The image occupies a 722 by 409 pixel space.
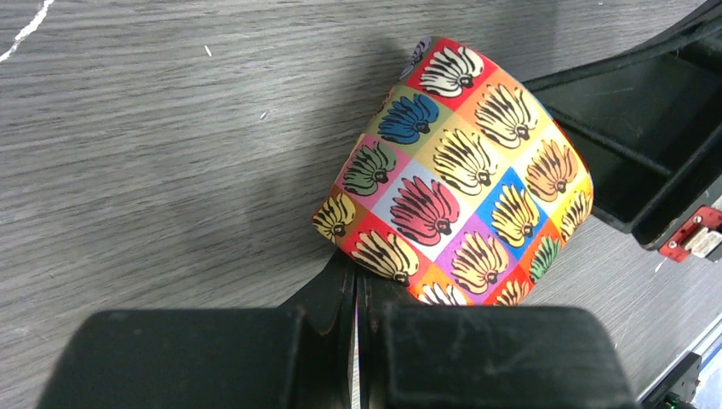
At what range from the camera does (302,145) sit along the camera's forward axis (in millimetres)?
133

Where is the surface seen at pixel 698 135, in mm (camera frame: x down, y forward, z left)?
(-23, 120, -111)

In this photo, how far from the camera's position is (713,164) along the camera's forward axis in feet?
0.370

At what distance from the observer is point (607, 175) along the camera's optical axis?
0.135 metres

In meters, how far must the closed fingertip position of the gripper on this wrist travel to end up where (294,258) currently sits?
0.024

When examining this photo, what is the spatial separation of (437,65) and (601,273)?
24.8 cm

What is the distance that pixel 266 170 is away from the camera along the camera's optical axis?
128mm

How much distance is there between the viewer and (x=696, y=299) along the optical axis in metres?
0.413

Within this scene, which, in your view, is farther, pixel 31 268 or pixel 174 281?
pixel 174 281

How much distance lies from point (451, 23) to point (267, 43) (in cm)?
8.2

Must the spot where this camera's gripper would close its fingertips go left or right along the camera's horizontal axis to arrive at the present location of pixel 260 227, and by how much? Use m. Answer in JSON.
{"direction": "left", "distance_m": 0.033}

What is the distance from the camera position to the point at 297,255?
141 mm

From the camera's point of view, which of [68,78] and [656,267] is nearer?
[68,78]

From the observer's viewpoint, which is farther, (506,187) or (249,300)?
(249,300)

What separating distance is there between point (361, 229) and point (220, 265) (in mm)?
55

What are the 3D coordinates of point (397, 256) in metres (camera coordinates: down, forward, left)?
(0.014, 0.102, -0.010)

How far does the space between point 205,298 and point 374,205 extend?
6.9cm

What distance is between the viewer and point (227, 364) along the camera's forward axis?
0.102 feet

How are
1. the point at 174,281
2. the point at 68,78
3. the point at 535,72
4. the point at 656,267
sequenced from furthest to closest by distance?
the point at 656,267
the point at 535,72
the point at 174,281
the point at 68,78

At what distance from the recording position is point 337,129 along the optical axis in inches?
5.46

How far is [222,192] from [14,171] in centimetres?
5.2

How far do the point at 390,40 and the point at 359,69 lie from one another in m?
0.018

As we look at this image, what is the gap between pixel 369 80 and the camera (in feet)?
0.464

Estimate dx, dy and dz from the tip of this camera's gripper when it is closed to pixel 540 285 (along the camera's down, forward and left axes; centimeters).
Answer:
(3.4, 8.6, -11.8)

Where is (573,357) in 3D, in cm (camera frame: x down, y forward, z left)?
(1.3, 3.1, -1.8)

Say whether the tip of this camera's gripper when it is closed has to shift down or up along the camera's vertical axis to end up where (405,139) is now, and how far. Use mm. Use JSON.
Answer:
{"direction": "up", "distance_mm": 38}

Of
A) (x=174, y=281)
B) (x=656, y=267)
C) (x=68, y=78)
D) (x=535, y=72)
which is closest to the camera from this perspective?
(x=68, y=78)
